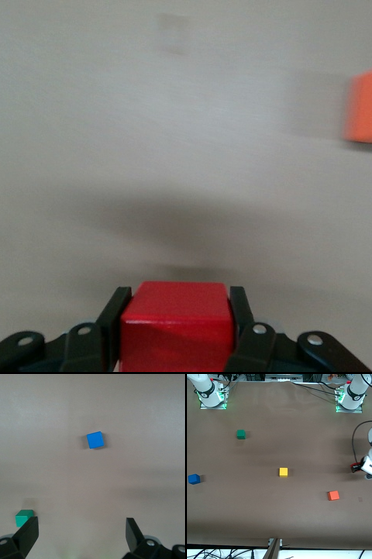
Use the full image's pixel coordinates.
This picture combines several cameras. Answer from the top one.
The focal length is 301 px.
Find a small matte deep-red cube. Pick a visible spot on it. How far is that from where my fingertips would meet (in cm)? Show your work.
Where the fingertips would meet: pixel (179, 303), depth ≈ 16.4 cm
Small matte deep-red cube: pixel (173, 325), depth ≈ 12.4 cm
Ahead = object depth - fingertip depth = 12.4 - 16.4 = -4.0 cm
Right of the fingertips ≈ 0.0 cm
Down from the fingertips ≈ -0.6 cm
Total distance = √(ahead² + right² + down²) = √((-4.0)² + 0.0² + (-0.6)²) = 4.0 cm
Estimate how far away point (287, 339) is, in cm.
11.7
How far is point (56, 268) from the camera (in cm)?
23.6
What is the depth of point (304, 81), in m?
0.222
